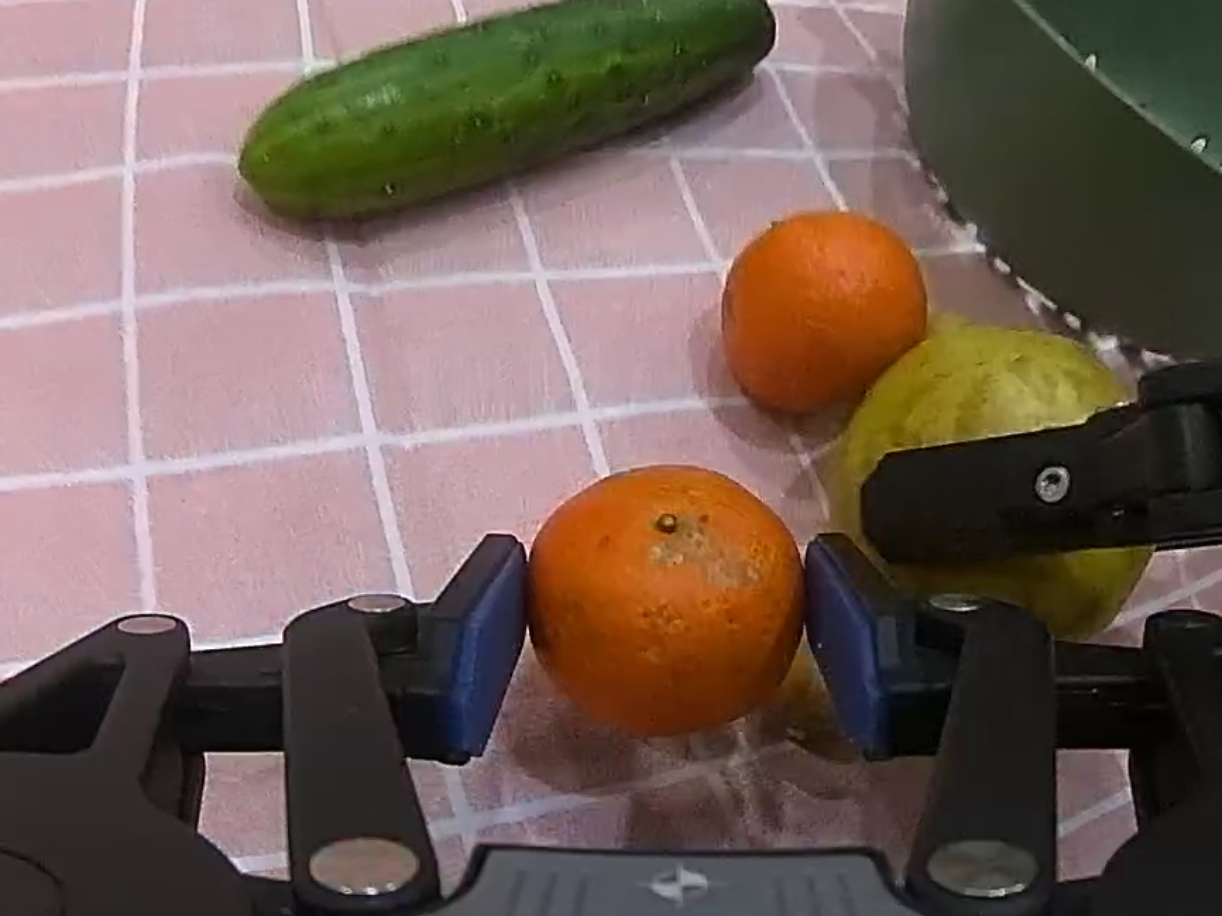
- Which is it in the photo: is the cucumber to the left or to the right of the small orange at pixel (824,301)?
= left
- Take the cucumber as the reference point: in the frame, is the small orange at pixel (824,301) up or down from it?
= down
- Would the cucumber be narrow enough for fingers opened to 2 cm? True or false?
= False.
